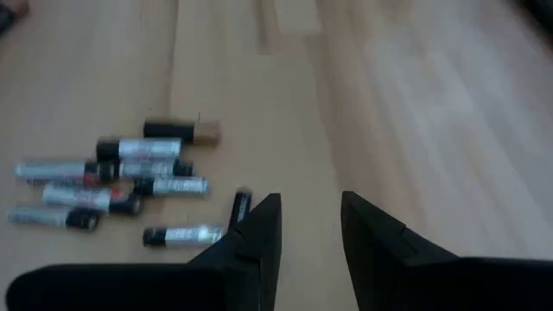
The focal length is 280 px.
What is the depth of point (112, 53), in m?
0.22
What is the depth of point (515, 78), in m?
0.27
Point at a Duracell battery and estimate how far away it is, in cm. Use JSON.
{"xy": [199, 133], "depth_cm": 18.2}
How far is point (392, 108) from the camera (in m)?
0.23
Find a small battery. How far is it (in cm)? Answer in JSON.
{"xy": [175, 185], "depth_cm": 16.6}
